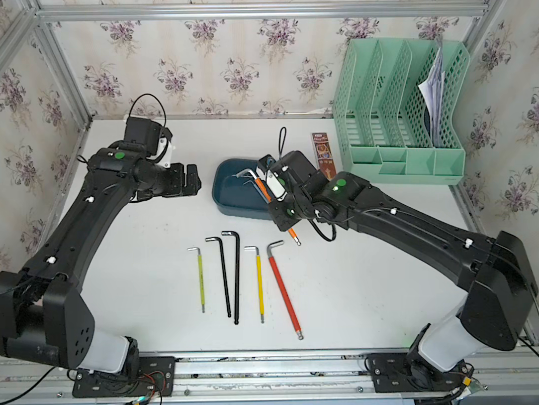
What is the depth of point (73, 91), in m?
1.15
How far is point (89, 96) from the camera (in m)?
1.20
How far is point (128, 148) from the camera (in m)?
0.64
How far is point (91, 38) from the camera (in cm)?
105.0
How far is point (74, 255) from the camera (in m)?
0.45
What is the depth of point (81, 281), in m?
0.46
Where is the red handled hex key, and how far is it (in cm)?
(285, 297), 84.8 cm
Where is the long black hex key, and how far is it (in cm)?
(236, 297), 84.6 cm
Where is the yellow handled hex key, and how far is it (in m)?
(260, 268), 0.895 m
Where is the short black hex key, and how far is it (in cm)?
(215, 238), 94.4 cm
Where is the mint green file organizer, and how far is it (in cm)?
(402, 106), 124.8 cm
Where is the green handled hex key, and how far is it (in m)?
(202, 291), 0.864 m
